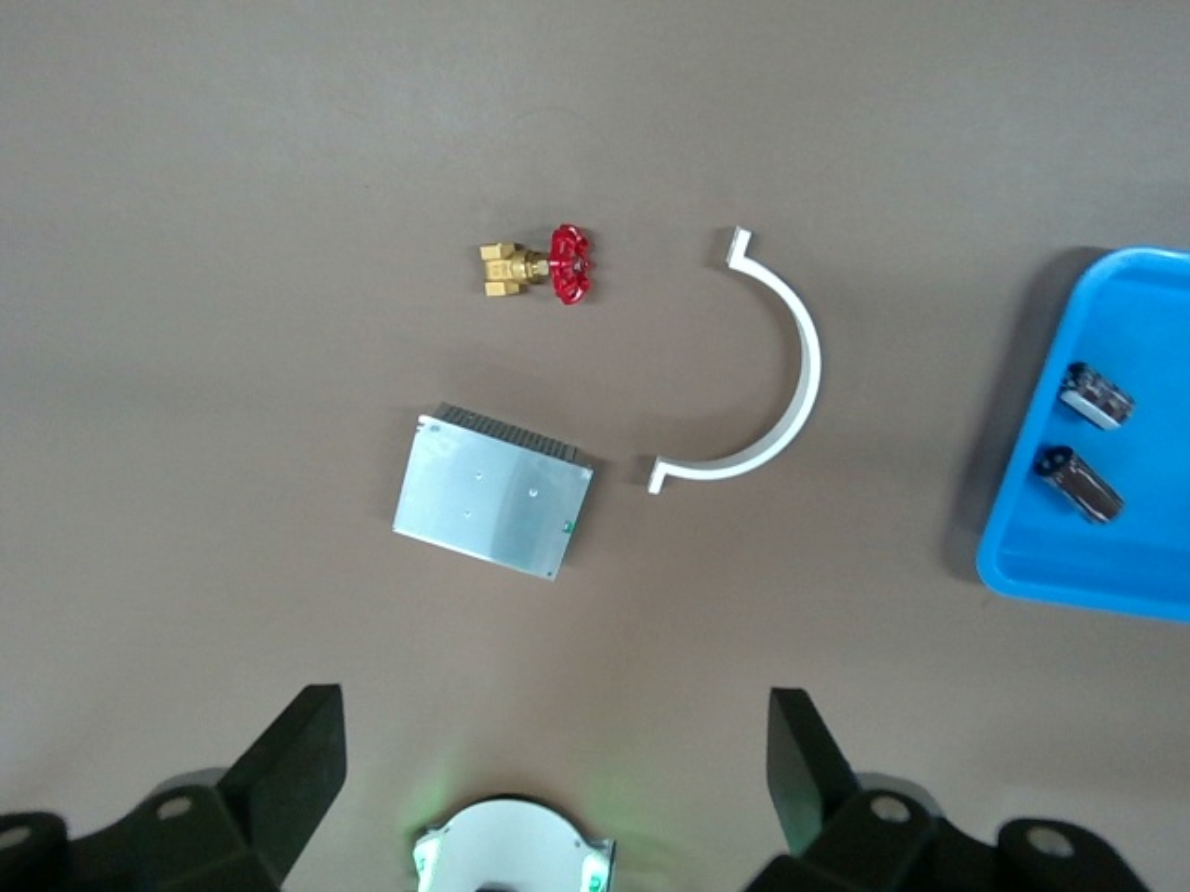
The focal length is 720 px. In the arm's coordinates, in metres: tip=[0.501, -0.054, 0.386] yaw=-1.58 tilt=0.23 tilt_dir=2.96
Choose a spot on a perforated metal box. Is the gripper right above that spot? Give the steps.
Perforated metal box: at (493, 491)
Spot straight below the gripper: (607, 372)
Error right in the image ≈ -0.083 m
Error up in the image ≈ -0.081 m
Image right, in the arm's axes = (cos(yaw), sin(yaw)) = (cos(-1.58), sin(-1.58)) = (-0.009, -1.000)
Image up, in the arm's axes = (-sin(yaw), cos(yaw)) = (1.000, -0.009)
Move = error right * image right + error up * image up = -0.083 * (-0.009, -1.000) + (-0.081) * (1.000, -0.009) = (-0.080, 0.084) m
New position = tip + move = (0.501, -0.054) + (-0.080, 0.084) = (0.421, 0.030) m
Length of the move = sqrt((-0.080)^2 + 0.084^2) = 0.116 m
Lined up (within 0.02 m)? 0.116 >= 0.02, so no
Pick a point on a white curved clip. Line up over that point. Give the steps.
White curved clip: at (778, 437)
Spot straight below the gripper: (607, 372)
Error right in the image ≈ 0.124 m
Error up in the image ≈ -0.046 m
Image right, in the arm's axes = (cos(yaw), sin(yaw)) = (cos(-1.58), sin(-1.58)) = (-0.009, -1.000)
Image up, in the arm's axes = (-sin(yaw), cos(yaw)) = (1.000, -0.009)
Move = error right * image right + error up * image up = 0.124 * (-0.009, -1.000) + (-0.046) * (1.000, -0.009) = (-0.047, -0.124) m
New position = tip + move = (0.501, -0.054) + (-0.047, -0.124) = (0.454, -0.178) m
Length of the move = sqrt((-0.047)^2 + (-0.124)^2) = 0.133 m
Lined up before moving (within 0.02 m)? 0.133 >= 0.02, so no
